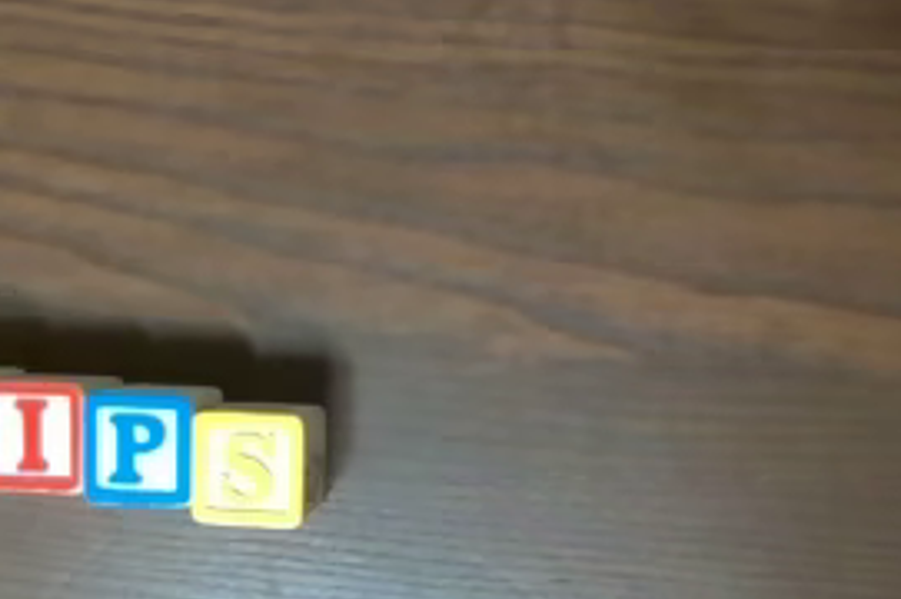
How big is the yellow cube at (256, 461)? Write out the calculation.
Actual size ≈ 3.2 cm
Opposite edges: (256, 407), (256, 527)
Apparent size = 527 - 407 = 120 px
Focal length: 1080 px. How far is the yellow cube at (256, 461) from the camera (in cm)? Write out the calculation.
Depth = focal length × actual size / apparent size = 1080 × 3.2 / 120 = 28.8 cm
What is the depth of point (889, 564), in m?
0.30
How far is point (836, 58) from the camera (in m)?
0.29
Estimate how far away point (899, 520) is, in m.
0.30
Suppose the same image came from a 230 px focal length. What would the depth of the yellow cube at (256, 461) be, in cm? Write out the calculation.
Depth = focal length × actual size / apparent size = 230 × 3.2 / 120 = 6.1 cm
